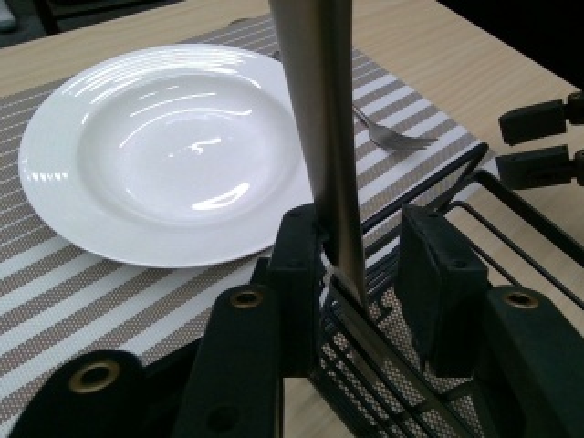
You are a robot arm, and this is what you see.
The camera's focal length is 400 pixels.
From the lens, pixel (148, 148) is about 30.8 centimeters away.
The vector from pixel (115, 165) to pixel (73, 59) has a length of 15.3 centimeters.
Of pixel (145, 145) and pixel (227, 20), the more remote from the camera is pixel (227, 20).
